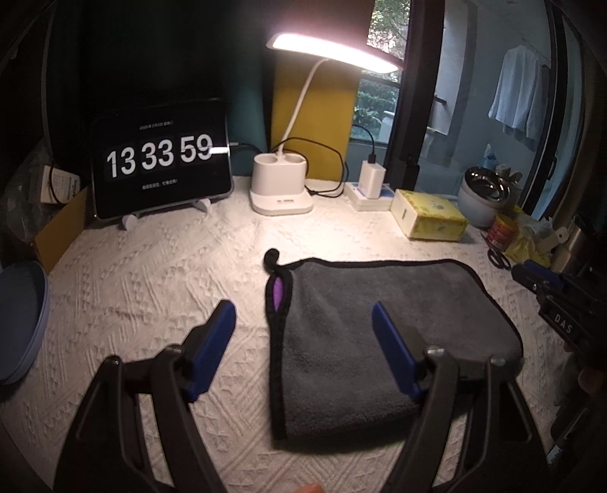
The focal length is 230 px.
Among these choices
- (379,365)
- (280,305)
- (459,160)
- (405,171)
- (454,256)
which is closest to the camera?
(379,365)

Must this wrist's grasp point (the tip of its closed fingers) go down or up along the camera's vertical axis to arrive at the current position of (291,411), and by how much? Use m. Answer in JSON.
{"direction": "down", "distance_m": 0.082}

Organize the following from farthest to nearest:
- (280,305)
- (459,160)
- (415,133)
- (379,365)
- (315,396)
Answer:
(459,160)
(415,133)
(280,305)
(379,365)
(315,396)

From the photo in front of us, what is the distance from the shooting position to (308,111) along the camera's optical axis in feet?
1.10

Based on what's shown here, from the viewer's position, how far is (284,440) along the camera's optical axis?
0.416 ft

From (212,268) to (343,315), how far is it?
15.5 cm

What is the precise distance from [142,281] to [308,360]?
20.3 centimetres

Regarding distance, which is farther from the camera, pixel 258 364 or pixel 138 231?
pixel 138 231

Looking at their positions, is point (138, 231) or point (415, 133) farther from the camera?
point (415, 133)

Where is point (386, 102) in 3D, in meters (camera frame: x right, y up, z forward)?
(0.902, 1.504, 2.014)

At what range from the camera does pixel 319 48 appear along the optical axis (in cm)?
17.3

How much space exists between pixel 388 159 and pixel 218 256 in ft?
1.70

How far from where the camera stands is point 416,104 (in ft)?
1.46

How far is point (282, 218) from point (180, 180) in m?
0.18

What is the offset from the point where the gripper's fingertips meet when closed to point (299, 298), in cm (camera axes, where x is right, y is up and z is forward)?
(-0.2, -1.8, 9.4)

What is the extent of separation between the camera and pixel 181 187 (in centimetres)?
33.3

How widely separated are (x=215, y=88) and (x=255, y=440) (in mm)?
470

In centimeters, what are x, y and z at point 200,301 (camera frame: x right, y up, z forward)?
(-10.4, -5.8, 21.9)

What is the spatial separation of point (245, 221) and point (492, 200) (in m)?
0.48

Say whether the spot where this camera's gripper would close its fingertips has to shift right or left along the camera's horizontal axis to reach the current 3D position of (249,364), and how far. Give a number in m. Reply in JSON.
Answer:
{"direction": "left", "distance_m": 0.045}

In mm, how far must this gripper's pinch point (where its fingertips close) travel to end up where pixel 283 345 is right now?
68

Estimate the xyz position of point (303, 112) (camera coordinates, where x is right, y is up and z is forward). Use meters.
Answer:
(0.003, 0.217, 0.338)

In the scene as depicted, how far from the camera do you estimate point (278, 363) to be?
165mm

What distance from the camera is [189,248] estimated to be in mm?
278

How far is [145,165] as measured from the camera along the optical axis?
0.30 metres

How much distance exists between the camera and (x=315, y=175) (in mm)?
433

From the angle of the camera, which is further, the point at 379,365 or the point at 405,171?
the point at 405,171
